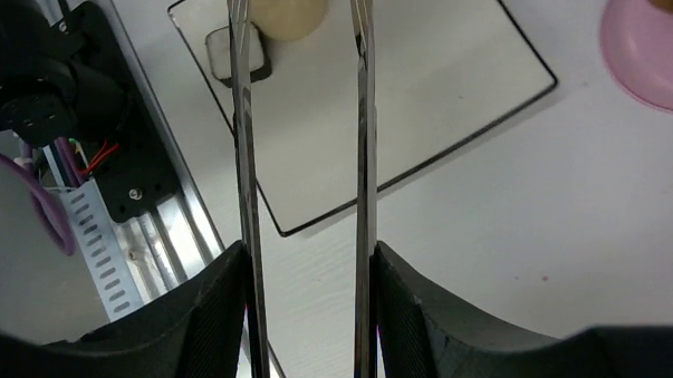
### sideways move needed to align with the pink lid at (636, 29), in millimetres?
Right: 203 mm.

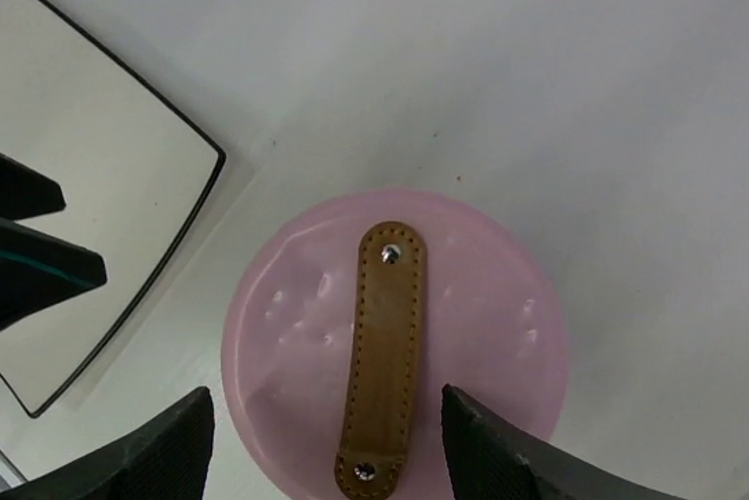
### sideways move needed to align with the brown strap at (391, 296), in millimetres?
Right: 19 mm.

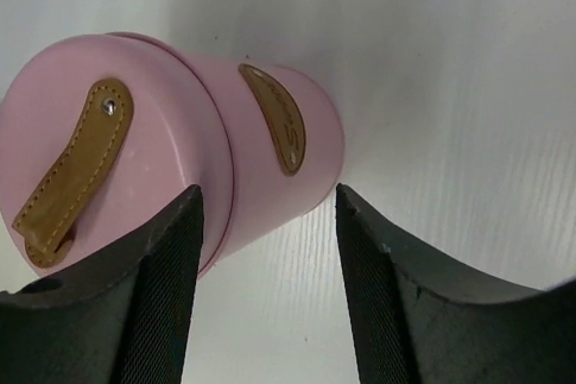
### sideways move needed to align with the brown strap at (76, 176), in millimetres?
Left: 68 mm.

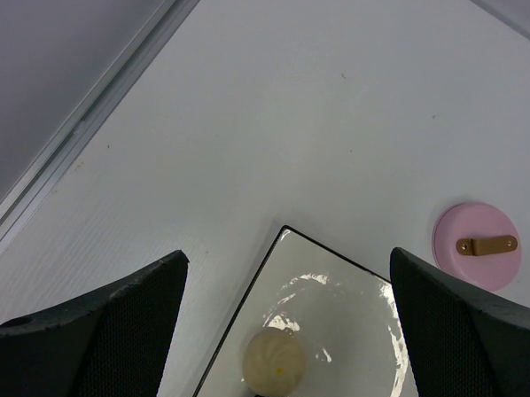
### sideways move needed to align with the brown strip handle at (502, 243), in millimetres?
Right: 251 mm.

